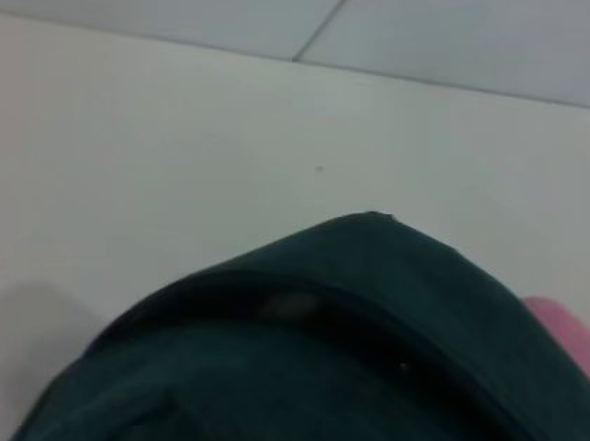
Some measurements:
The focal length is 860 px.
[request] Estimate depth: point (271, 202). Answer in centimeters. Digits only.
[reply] 46.2
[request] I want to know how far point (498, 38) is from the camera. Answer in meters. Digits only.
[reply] 0.575
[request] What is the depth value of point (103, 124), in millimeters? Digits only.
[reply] 426
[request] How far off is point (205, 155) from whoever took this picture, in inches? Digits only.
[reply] 17.8
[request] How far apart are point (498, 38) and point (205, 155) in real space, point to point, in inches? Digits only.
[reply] 9.3
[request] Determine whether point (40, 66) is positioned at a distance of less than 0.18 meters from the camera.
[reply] No
